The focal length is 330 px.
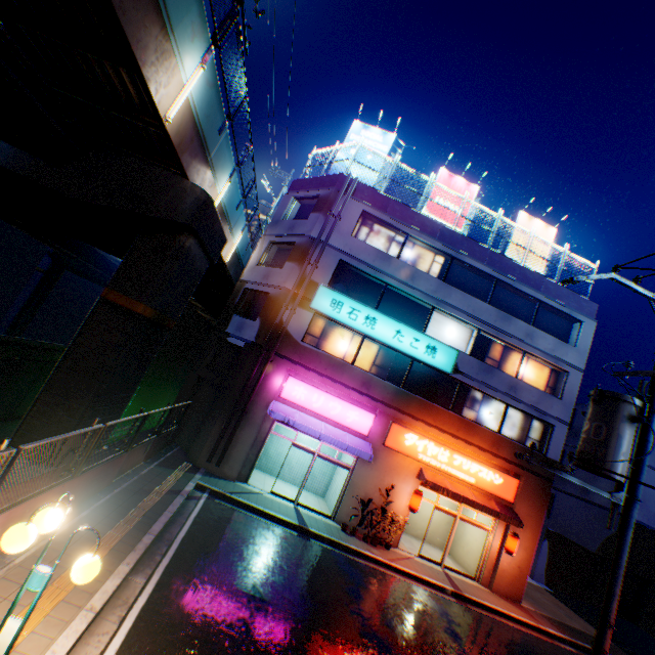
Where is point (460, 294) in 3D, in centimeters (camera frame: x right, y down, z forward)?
(696, -175, 1719)

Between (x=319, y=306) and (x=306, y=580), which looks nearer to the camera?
(x=306, y=580)

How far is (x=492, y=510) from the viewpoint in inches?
595

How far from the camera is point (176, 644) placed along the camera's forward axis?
5789mm

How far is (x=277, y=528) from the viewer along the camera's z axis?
12.1 meters

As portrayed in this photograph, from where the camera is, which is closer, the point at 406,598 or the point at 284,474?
the point at 406,598

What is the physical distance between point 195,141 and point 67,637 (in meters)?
11.5

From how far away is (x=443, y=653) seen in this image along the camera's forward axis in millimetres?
9070

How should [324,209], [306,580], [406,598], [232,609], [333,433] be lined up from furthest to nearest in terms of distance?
[324,209], [333,433], [406,598], [306,580], [232,609]

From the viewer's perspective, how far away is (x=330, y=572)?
10.6 m

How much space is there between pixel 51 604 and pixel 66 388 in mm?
6213

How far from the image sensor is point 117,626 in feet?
18.4

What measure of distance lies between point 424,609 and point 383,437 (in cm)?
632

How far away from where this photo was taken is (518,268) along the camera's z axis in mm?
18000

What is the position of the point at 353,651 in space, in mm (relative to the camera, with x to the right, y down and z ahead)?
(604, 7499, 7582)

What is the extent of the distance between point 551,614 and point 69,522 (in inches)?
812

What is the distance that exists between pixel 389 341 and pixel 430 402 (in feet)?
11.8

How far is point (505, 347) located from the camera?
17797mm

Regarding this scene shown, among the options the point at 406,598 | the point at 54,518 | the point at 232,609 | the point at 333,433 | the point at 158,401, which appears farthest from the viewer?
the point at 158,401

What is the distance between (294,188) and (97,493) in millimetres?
16870

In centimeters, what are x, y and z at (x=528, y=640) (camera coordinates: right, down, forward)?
(756, 1175, 1230)

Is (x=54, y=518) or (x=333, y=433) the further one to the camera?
(x=333, y=433)

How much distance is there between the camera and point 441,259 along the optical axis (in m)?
18.0
